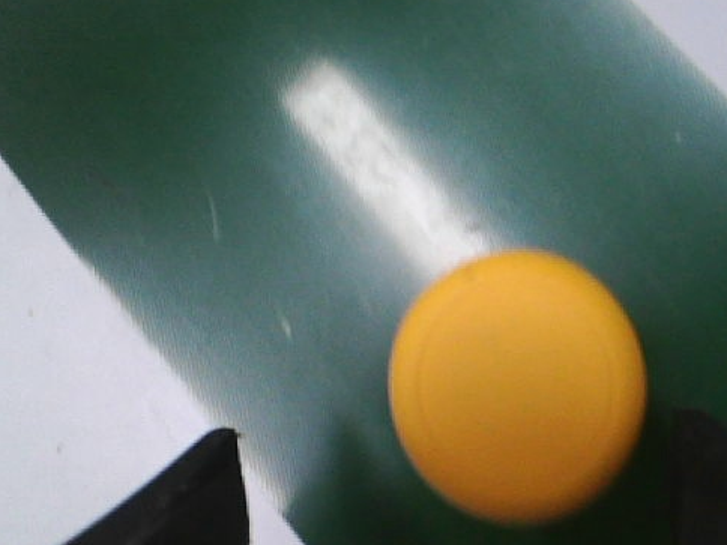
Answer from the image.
Along the gripper's own axes, the yellow button is offset from the fingertips by 0.7 centimeters to the right, 1.8 centimeters up and 0.0 centimeters back.
